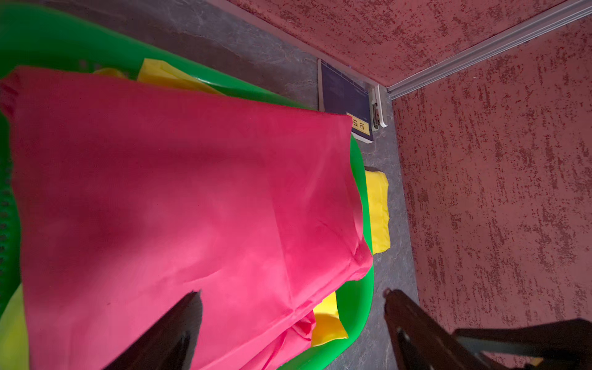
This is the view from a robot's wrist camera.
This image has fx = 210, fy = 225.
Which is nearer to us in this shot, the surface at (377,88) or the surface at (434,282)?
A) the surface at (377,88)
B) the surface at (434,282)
A
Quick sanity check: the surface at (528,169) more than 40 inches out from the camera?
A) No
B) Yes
A
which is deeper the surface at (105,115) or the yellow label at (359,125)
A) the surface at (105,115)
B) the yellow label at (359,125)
B
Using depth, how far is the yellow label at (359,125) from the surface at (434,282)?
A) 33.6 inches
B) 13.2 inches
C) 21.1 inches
C
